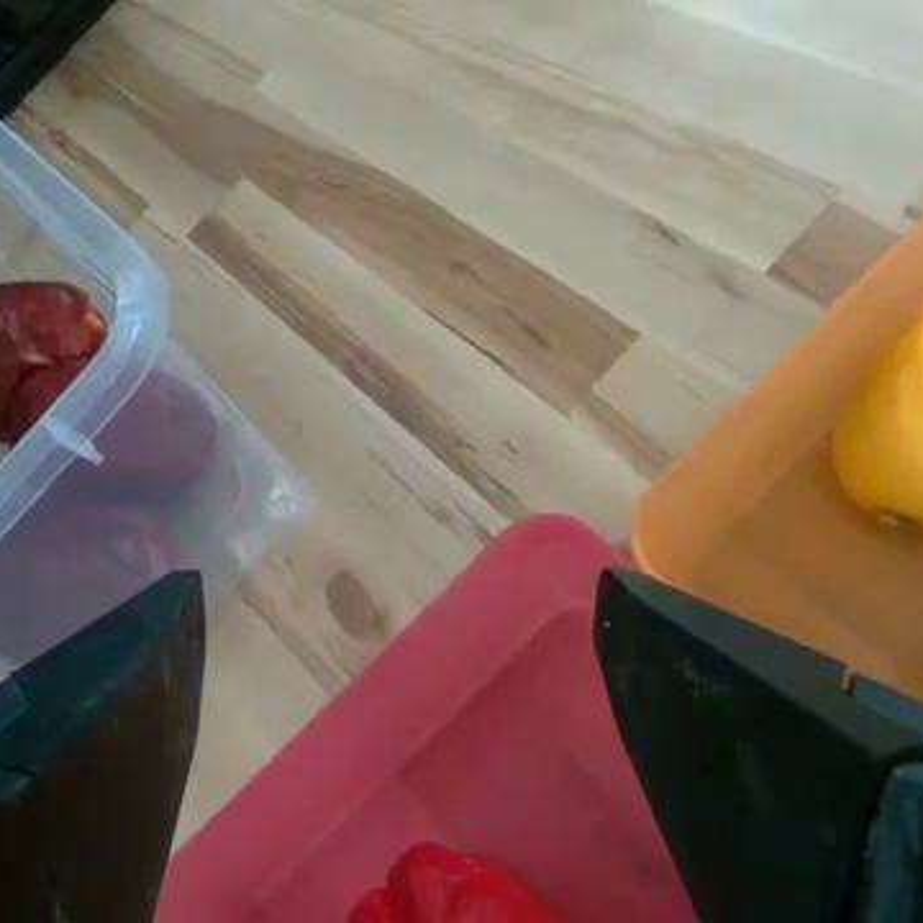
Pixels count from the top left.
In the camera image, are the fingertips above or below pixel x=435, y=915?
Above
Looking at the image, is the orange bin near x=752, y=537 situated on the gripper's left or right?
Right
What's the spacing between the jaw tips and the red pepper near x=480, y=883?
16.1 centimetres
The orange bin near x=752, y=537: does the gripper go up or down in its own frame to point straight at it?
Down
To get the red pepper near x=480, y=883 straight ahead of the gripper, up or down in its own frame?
Down
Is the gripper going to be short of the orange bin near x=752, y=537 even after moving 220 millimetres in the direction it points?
No
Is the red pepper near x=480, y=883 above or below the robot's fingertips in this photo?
Below
